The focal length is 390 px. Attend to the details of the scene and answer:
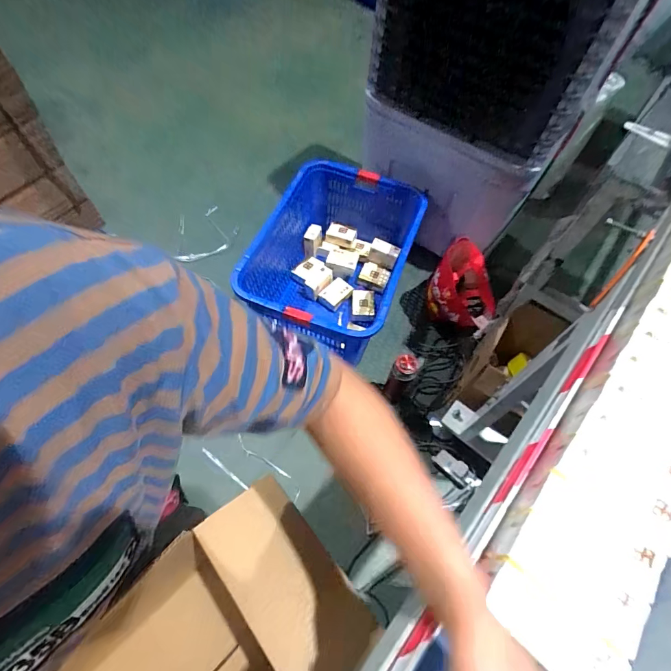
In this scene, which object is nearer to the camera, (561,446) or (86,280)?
(86,280)

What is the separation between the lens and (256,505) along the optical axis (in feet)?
1.747

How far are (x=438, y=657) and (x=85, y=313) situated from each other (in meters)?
0.387

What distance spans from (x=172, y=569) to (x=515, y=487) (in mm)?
590

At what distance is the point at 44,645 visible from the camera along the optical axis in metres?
0.235

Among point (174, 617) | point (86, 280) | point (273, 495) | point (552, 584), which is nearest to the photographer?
point (86, 280)

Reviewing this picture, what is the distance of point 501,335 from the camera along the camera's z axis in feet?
4.141

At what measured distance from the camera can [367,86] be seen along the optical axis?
1.257 metres

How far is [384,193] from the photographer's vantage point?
1.476 metres

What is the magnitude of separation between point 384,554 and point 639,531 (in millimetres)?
934

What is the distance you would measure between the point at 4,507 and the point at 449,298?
138.8 centimetres

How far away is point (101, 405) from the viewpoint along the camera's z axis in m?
0.196

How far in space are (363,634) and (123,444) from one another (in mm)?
417

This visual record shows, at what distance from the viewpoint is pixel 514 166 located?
4.012 ft

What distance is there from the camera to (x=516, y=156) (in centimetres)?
119.9

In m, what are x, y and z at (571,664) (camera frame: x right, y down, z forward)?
(0.198, 0.277, 0.325)

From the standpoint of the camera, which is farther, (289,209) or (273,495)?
(289,209)

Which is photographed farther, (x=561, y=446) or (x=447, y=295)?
(x=447, y=295)

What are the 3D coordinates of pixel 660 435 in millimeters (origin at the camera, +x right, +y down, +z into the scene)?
(354, 109, 421)

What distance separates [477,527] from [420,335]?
3.831 ft

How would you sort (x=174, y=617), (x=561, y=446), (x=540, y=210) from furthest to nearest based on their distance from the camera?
1. (x=540, y=210)
2. (x=174, y=617)
3. (x=561, y=446)

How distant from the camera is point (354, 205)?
1618 millimetres

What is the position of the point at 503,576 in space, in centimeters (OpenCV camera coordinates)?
(15.2, 21.9, 35.1)
